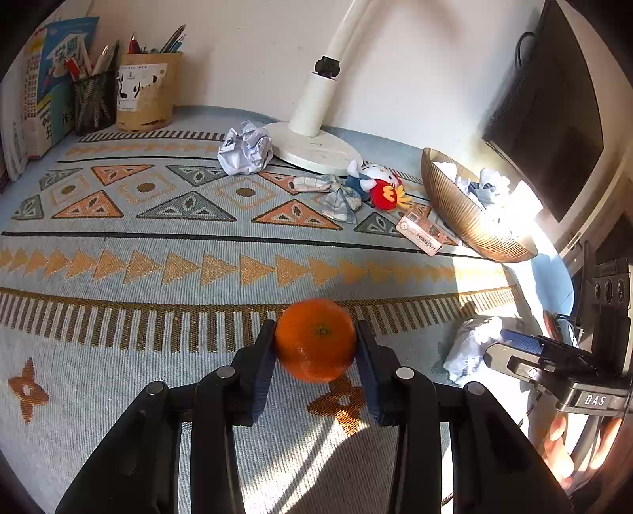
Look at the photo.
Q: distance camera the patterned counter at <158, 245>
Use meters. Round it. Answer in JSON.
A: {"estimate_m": 0.15}
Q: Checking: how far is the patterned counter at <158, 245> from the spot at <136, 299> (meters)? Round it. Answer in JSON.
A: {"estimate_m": 0.05}
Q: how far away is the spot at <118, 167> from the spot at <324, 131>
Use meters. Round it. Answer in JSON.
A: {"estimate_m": 0.33}
